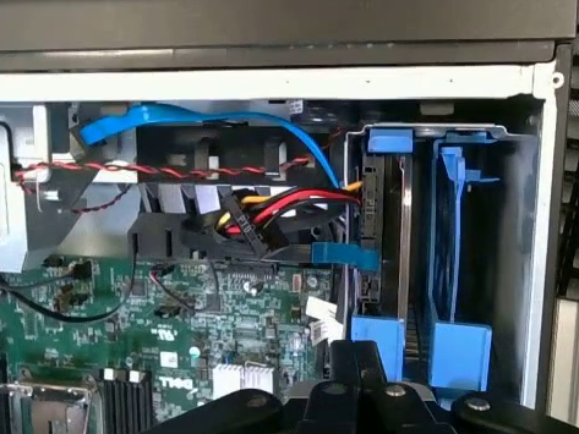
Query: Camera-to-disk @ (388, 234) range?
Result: 190 mm
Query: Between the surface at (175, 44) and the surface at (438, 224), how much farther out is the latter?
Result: 44 mm
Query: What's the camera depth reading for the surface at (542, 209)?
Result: 161 mm
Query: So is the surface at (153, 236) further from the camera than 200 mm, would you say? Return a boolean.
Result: true
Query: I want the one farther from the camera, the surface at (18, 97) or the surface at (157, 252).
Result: the surface at (157, 252)
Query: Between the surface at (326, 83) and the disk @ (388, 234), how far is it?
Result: 63 mm
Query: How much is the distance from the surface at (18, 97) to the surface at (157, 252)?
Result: 110 mm
